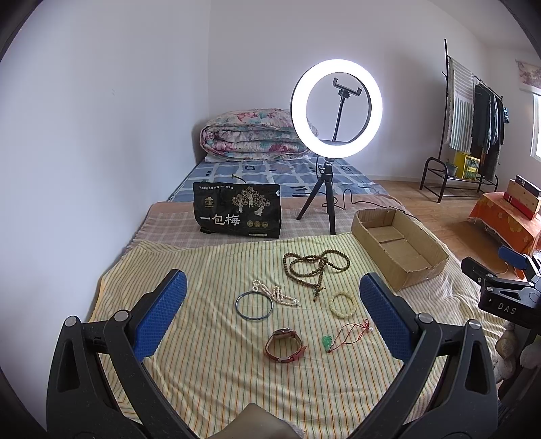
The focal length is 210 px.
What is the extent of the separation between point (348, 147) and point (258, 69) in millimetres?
1436

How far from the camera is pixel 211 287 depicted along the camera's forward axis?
397 mm

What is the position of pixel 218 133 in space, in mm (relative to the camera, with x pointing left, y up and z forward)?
(331, 493, 1210)

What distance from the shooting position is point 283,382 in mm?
232

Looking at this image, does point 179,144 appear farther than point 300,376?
Yes

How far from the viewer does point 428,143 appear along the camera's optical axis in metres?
1.771

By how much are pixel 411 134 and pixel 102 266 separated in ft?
8.311

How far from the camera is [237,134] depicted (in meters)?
1.215

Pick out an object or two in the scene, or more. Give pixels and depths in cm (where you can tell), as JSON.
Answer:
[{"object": "white pearl strand", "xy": [276, 294]}, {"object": "brown bead necklace", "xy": [314, 263]}, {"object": "folded floral quilt", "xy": [252, 135], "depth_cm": 123.5}, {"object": "tripod", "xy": [336, 108]}, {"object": "grey metal bangle", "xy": [254, 306]}, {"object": "yellow striped cloth", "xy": [210, 365], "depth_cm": 25.1}]

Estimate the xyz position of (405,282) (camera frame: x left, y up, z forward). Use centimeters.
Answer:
(-27.3, -14.2, 34.3)

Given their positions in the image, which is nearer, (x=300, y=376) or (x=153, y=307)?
(x=153, y=307)

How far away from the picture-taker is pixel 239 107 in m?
1.601

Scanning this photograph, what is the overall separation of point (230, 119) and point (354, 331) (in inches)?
47.90

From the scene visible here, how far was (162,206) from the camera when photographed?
0.682 metres

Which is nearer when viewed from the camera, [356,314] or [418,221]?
[356,314]

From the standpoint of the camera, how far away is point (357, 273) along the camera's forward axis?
42.6 cm

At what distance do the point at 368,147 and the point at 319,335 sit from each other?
194.9cm

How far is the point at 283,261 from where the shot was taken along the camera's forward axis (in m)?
0.466
